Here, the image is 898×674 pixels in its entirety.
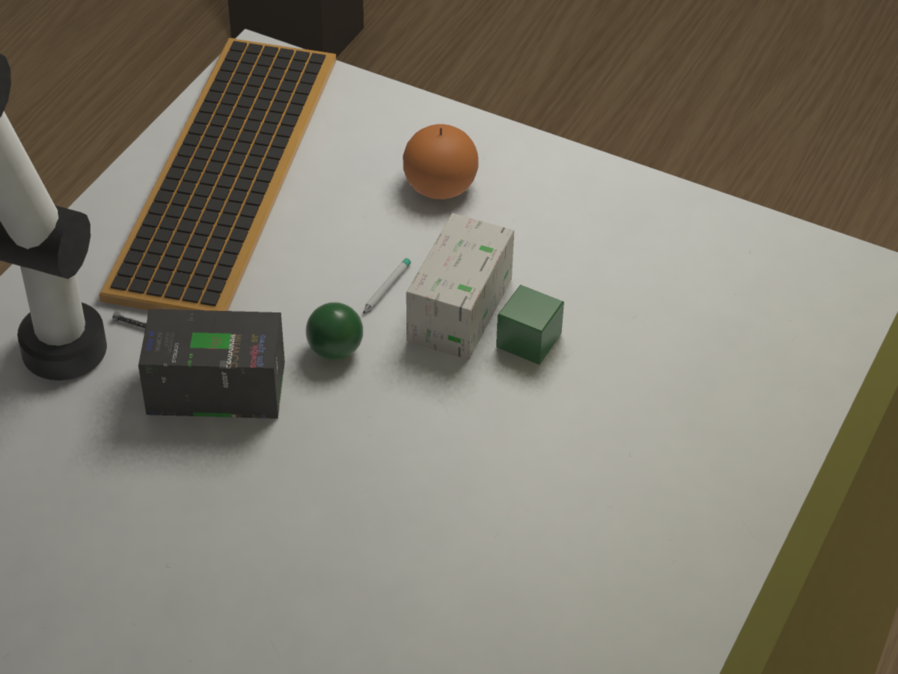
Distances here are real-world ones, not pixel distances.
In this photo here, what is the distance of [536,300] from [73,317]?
44.8 centimetres

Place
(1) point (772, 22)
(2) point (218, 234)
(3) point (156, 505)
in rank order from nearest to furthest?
(3) point (156, 505) → (2) point (218, 234) → (1) point (772, 22)

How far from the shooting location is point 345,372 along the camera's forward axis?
1.783m

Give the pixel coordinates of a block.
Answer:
[530, 324]

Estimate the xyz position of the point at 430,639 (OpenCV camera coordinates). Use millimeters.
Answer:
(-16, 261, 1571)

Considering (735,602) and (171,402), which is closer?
(735,602)

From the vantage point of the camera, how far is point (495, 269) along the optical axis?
179.5 cm

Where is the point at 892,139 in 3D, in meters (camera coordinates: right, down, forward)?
(0.825, -0.367, 3.384)

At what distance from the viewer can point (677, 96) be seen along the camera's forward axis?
11.357 feet

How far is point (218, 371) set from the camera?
169.3 centimetres

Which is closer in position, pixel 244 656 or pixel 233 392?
pixel 244 656

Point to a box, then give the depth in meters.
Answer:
[459,286], 1.767 meters

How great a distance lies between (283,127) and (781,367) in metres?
0.613

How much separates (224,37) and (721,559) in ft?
7.223

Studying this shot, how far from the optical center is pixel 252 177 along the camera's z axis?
1.952 metres

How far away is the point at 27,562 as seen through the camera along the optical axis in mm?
1622

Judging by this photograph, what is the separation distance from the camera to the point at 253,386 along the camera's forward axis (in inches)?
67.20

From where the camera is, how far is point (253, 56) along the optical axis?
209.6cm

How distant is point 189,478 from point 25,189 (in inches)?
12.16
